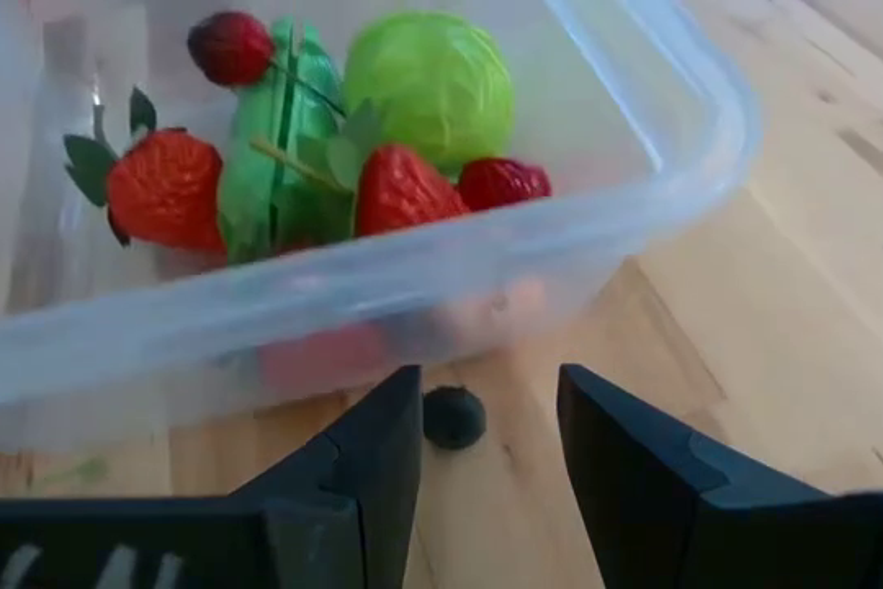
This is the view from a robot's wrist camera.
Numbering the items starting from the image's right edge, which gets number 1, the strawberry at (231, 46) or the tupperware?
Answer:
the strawberry
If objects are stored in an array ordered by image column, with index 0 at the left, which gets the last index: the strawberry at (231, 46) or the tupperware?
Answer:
the strawberry
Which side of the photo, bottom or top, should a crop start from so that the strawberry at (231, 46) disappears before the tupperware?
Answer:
top
